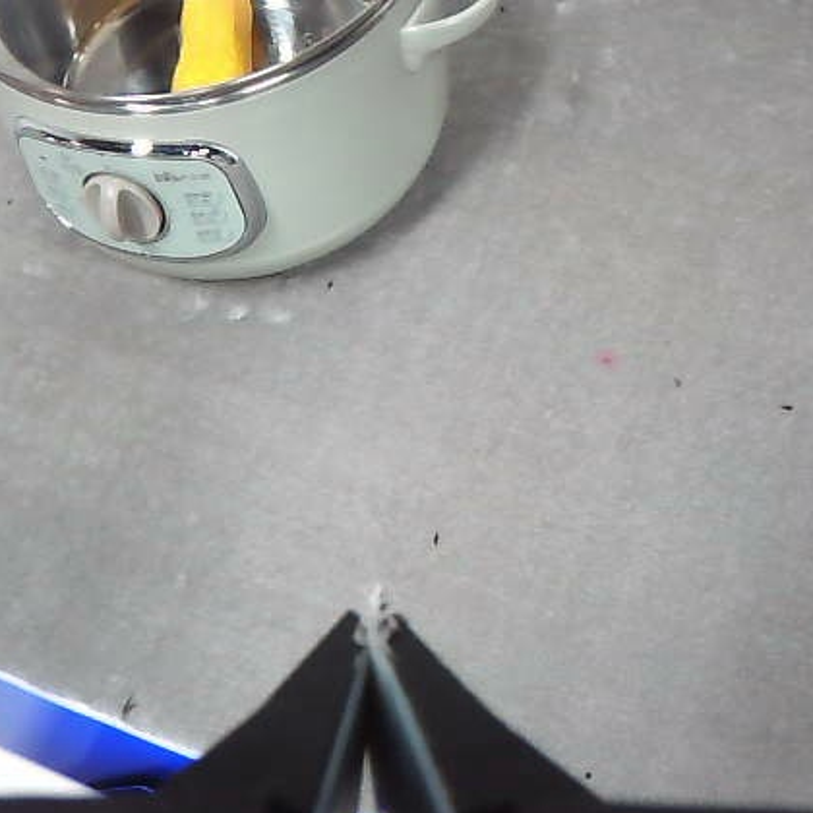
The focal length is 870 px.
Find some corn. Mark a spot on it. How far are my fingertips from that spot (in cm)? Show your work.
Where the fingertips would meet: pixel (386, 671), depth ≈ 12.3 cm
Corn: pixel (217, 45), depth ≈ 46.7 cm
Ahead = object depth - fingertip depth = 46.7 - 12.3 = 34.4 cm
Right of the fingertips ≈ -8.7 cm
Down from the fingertips ≈ -25.2 cm
Distance = √(ahead² + right² + down²) = √(34.4² + (-8.7)² + (-25.2)²) = 43.5 cm
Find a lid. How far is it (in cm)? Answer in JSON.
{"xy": [134, 49], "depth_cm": 50.5}
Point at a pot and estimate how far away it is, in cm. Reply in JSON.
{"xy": [229, 163], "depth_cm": 39.6}
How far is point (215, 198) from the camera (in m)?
0.409
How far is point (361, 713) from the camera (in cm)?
11.0
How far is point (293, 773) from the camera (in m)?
0.083
